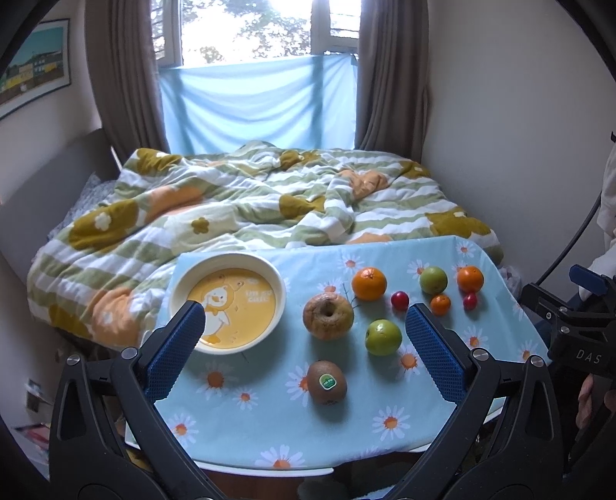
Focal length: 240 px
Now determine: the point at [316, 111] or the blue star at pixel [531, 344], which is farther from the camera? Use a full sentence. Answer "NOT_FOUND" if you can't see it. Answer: NOT_FOUND
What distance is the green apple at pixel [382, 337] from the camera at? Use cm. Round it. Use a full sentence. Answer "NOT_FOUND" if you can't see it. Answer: Seen from the camera, the green apple at pixel [382, 337] lies at a depth of 28 centimetres.
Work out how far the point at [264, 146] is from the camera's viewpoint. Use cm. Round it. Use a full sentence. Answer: The depth of the point at [264, 146] is 129 centimetres.
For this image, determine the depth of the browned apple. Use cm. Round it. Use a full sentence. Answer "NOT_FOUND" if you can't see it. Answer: The browned apple lies at roughly 31 centimetres from the camera.
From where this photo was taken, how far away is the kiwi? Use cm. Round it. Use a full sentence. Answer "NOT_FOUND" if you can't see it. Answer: The camera sees the kiwi at a depth of 25 centimetres.
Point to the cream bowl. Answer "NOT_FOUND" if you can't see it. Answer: [269, 269]
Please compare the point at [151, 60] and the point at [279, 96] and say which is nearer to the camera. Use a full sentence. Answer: From the camera's viewpoint, the closer of the point at [151, 60] and the point at [279, 96] is the point at [151, 60].
